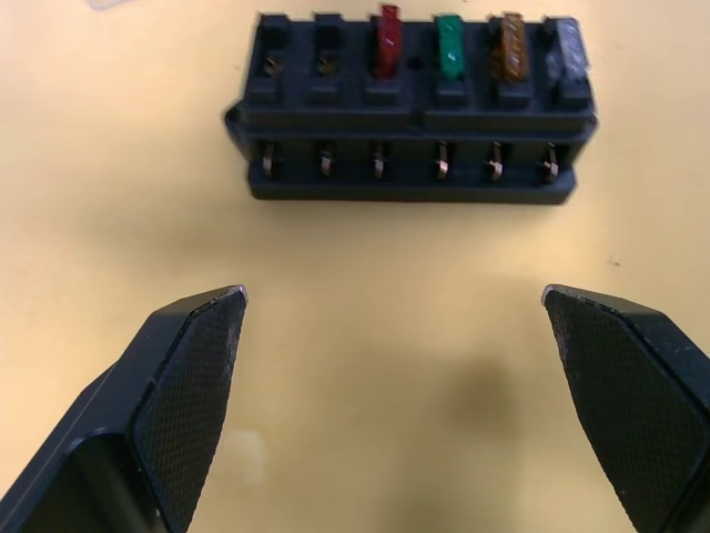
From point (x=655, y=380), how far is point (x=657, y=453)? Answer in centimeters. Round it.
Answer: ~1 centimeter
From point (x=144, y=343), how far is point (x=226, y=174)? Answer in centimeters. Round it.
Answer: ~8 centimeters
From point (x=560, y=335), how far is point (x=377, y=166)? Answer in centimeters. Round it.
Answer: ~6 centimeters
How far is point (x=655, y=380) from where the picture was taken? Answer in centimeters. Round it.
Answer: ~6 centimeters
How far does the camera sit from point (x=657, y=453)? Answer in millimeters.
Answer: ~64 millimeters
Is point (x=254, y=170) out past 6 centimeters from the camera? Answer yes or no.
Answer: yes
